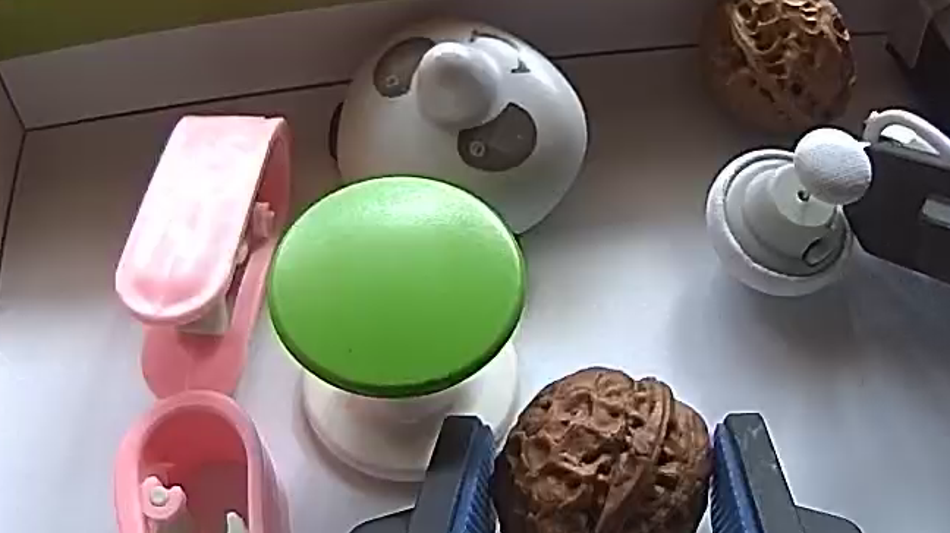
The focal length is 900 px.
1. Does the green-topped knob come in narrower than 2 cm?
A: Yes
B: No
B: No
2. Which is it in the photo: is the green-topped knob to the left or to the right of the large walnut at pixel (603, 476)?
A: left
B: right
A: left
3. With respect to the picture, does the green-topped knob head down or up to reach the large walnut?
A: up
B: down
B: down
